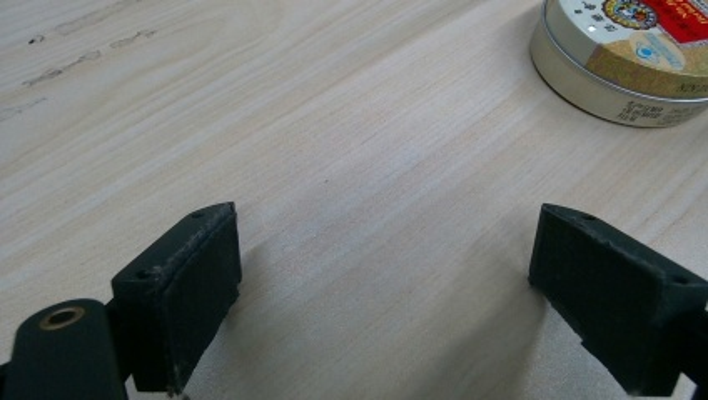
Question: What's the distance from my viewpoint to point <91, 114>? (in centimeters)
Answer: ~13.1 centimeters

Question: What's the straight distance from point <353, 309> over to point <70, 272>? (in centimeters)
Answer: ~8.2 centimeters

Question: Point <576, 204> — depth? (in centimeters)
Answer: ~11.4 centimeters

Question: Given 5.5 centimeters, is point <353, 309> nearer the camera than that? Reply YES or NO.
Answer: NO

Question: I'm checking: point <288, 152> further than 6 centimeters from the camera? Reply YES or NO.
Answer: YES

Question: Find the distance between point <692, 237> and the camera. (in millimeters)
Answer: ~109 millimeters

